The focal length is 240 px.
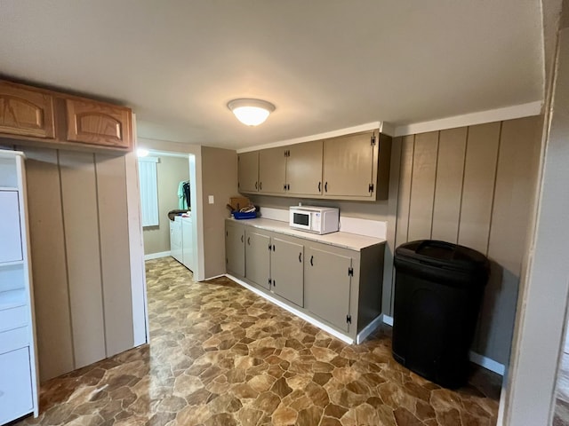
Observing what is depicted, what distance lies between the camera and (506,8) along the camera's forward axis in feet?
2.83

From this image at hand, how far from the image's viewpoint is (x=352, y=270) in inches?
94.0

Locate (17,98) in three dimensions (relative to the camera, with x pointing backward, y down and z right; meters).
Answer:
(-1.53, -0.72, -1.68)

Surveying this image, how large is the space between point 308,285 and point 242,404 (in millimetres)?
1332

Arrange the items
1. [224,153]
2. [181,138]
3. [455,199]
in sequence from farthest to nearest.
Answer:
1. [224,153]
2. [181,138]
3. [455,199]

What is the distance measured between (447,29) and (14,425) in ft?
10.8

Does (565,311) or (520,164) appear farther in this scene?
(520,164)

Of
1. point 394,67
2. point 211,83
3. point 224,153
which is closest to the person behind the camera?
point 394,67

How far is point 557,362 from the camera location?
785mm

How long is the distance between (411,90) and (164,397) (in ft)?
9.22

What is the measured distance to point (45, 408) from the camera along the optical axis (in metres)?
1.70

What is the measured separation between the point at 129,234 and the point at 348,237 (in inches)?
88.1

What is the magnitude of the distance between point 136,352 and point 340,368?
74.6 inches

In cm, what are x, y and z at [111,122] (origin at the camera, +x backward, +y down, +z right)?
(-190, -71, -135)

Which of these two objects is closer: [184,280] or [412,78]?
[412,78]

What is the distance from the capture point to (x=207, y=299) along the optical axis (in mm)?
3367

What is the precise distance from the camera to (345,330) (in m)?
2.49

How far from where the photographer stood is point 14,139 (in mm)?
1592

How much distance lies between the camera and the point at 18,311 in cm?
158

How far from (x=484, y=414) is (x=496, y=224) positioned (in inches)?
55.8

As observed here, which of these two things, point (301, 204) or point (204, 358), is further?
point (301, 204)

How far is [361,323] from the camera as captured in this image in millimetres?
2469

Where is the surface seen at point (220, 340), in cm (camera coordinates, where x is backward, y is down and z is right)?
(-249, 131, -65)
